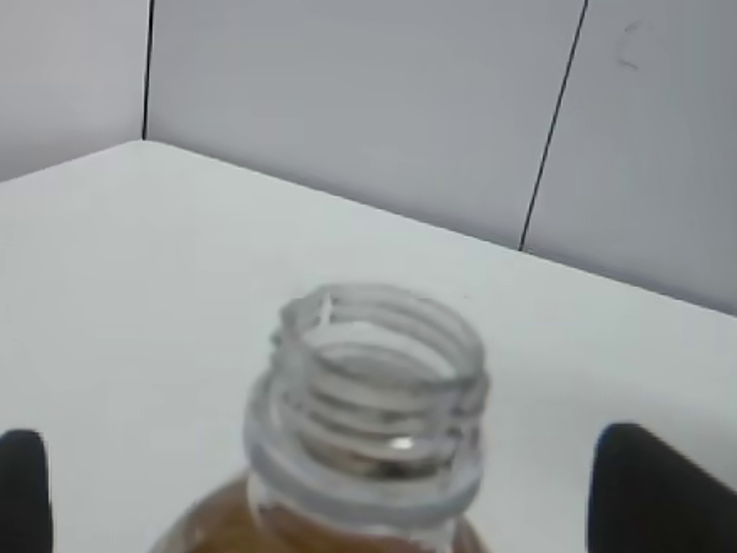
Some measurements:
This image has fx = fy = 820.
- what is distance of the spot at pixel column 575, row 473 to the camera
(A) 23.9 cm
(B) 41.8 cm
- (B) 41.8 cm
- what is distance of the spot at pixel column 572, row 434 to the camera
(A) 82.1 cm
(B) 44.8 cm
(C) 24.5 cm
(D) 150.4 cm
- (B) 44.8 cm
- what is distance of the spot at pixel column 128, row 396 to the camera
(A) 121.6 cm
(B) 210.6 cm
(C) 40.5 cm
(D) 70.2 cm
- (C) 40.5 cm
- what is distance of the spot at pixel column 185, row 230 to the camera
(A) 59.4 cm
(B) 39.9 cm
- (A) 59.4 cm
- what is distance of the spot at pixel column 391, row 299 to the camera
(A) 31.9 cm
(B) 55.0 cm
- (B) 55.0 cm
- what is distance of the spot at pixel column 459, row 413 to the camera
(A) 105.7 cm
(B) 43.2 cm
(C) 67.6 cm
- (B) 43.2 cm
